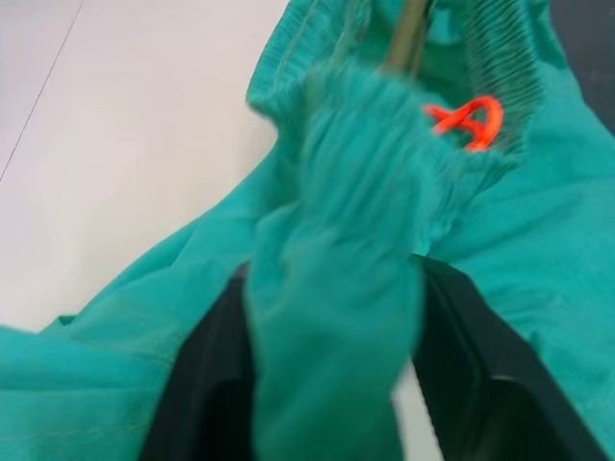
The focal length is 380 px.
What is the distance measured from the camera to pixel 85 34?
0.350 m

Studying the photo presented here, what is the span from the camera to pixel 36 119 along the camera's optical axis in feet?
0.935

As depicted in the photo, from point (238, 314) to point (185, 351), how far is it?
0.010 meters

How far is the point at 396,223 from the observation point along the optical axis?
2.74 inches

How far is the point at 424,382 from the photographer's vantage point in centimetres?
7.5

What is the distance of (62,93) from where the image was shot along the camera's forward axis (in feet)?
0.983

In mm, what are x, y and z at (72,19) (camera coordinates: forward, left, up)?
(369, 231, 210)

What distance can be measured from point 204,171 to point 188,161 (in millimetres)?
16

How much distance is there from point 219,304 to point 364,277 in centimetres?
2.6

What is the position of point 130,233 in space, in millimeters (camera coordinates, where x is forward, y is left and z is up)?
(209, 98, -1)

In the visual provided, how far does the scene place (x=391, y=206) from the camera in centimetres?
6.9

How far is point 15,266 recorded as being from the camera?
8.12 inches

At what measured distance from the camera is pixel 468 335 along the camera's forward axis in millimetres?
63

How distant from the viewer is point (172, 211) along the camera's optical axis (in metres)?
0.214

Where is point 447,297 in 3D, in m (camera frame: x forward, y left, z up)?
(0.068, -0.025, -0.012)
